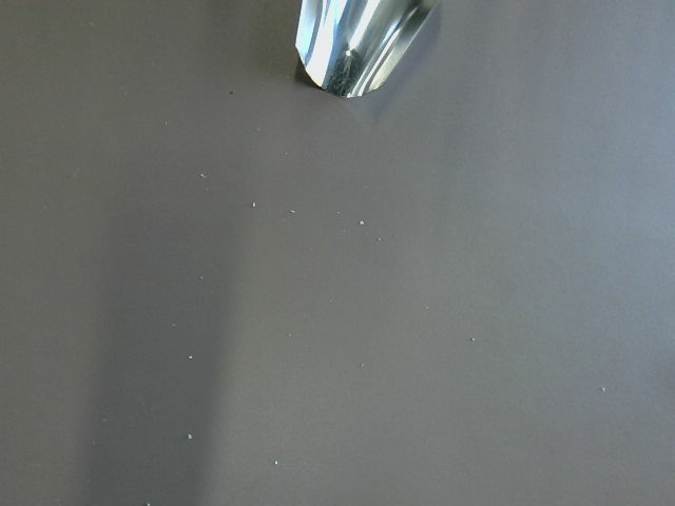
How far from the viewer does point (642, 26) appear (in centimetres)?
37.4

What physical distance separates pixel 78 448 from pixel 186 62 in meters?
0.290

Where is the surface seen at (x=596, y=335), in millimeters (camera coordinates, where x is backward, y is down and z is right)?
(-372, 64, 197)

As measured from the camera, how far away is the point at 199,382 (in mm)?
355

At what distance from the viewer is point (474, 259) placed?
367 millimetres

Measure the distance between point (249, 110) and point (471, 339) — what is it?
23.8cm

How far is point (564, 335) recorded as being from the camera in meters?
0.371

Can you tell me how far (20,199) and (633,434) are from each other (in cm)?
48.8

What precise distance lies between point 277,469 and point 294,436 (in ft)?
0.088

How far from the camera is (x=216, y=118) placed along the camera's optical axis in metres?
0.357

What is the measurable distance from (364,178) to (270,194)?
0.070m

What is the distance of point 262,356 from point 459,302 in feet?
0.499

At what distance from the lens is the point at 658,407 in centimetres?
37.4

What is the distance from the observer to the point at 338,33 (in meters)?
0.341

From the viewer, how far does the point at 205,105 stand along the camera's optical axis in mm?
356

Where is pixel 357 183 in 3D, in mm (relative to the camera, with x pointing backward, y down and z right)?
(-362, -50, 14)

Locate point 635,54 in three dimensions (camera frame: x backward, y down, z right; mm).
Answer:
(-374, -152, 228)

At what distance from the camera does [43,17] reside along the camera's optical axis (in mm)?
350
